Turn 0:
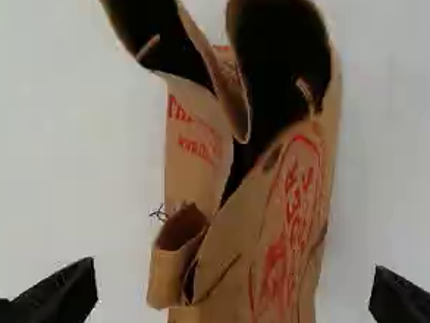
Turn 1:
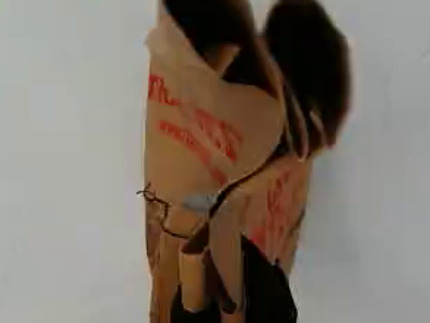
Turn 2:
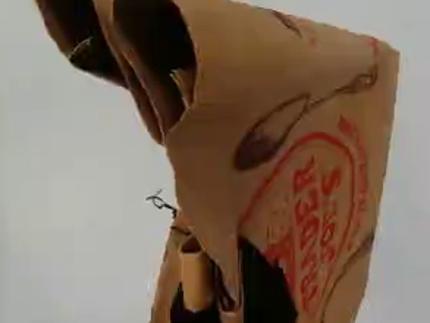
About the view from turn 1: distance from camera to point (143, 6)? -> 446 millimetres
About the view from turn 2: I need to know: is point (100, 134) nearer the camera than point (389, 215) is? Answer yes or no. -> no
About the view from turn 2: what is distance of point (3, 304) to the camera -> 995 millimetres
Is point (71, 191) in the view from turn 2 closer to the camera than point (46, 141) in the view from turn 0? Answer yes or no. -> no
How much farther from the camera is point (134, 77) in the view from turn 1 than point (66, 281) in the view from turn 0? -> 312 millimetres
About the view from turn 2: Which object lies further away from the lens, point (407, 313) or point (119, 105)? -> point (119, 105)
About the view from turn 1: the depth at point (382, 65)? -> 440 millimetres
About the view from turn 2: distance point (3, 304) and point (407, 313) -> 1048 millimetres
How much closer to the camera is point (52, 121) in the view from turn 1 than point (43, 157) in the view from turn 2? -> 589 millimetres
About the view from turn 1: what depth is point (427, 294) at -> 504 millimetres
